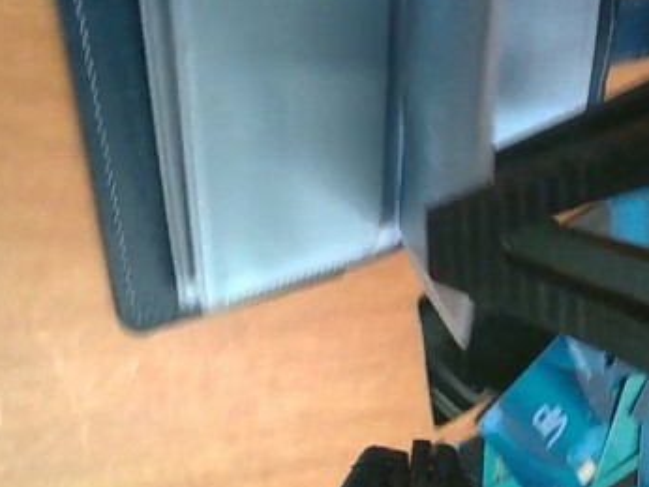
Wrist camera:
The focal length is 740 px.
| the spot at 6,259 or the spot at 257,482 farther away | the spot at 257,482 |
| farther item, the spot at 481,49 vs the spot at 370,285 | the spot at 370,285 |
| the spot at 481,49–the spot at 196,203 distance | 72 millimeters |
| the spot at 53,392 camera range | 176 millimeters |
